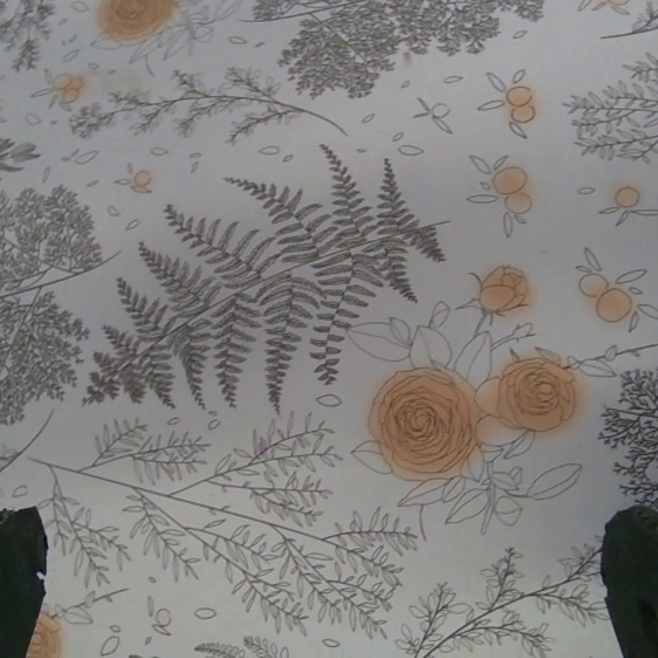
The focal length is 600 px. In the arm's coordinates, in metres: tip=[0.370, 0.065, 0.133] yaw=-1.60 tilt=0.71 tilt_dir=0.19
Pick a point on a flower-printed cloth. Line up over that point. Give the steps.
Flower-printed cloth: at (407, 270)
Going straight down, the gripper lands at: (385, 507)
Gap right in the image ≈ 0.011 m
Gap up in the image ≈ 0.088 m
Image right, in the arm's axes = (cos(yaw), sin(yaw)) = (cos(-1.60), sin(-1.60)) = (-0.029, -1.000)
Image up, in the arm's axes = (-sin(yaw), cos(yaw)) = (1.000, -0.029)
Move = gap right × image right + gap up × image up = 0.011 × (-0.029, -1.000) + 0.088 × (1.000, -0.029) = (0.088, -0.014) m
New position = tip + move = (0.370, 0.065) + (0.088, -0.014) = (0.458, 0.051) m
Length of the move = √(0.088² + (-0.014)²) = 0.089 m
Lined up already (within 0.02 m)? 0.089 ≥ 0.02, so no
